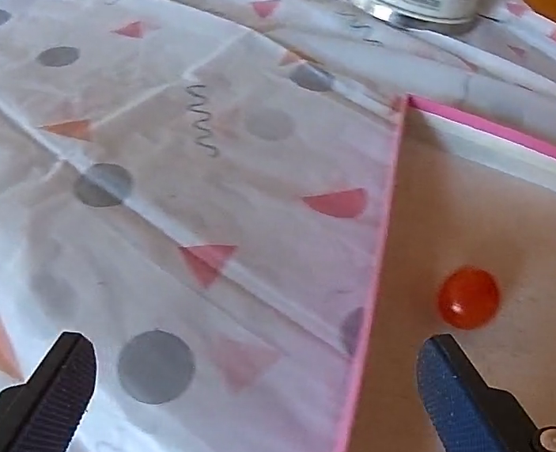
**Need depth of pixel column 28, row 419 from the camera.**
Roughly 7.6 centimetres from the viewpoint.

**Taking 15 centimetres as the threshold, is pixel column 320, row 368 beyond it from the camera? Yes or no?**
yes

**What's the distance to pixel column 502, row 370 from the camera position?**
About 20.4 centimetres from the camera.

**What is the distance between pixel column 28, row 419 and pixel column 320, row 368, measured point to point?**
Roughly 13.7 centimetres.

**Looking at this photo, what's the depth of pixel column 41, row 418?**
Looks like 8.0 centimetres.

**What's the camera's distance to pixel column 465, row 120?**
Close to 28.8 centimetres.

